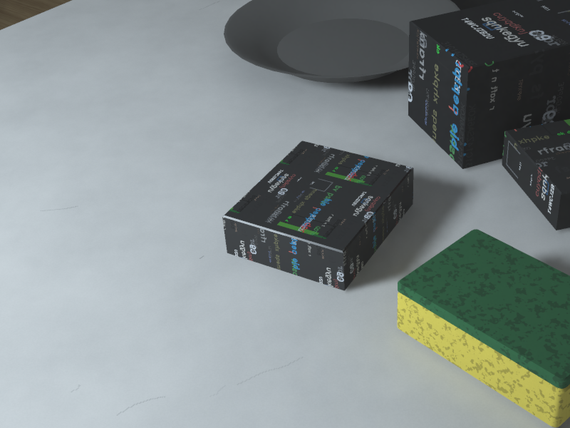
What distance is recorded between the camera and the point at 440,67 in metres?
0.560

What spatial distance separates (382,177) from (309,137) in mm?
110

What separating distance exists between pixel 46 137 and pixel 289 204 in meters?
0.229

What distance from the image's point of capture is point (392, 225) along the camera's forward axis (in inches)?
20.48

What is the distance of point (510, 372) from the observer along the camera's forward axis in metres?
0.399

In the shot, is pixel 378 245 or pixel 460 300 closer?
pixel 460 300

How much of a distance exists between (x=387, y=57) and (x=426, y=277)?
0.303 meters

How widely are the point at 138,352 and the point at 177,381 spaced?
32mm

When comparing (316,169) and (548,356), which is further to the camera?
(316,169)

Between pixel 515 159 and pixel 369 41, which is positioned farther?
pixel 369 41

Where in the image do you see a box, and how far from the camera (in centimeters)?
(320, 213), 49.4 centimeters

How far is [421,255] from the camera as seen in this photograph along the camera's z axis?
0.502 m

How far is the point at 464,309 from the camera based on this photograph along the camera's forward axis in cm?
41.6

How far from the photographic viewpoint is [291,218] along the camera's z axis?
49.2 centimetres

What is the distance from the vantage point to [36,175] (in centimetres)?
59.9

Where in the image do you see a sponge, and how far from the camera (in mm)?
[495, 320], 409 mm

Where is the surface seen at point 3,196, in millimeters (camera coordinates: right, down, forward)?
(-184, -11, 581)

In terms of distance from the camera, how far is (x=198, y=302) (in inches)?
18.97

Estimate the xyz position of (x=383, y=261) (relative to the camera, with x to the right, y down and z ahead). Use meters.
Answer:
(0.056, 0.027, 0.499)
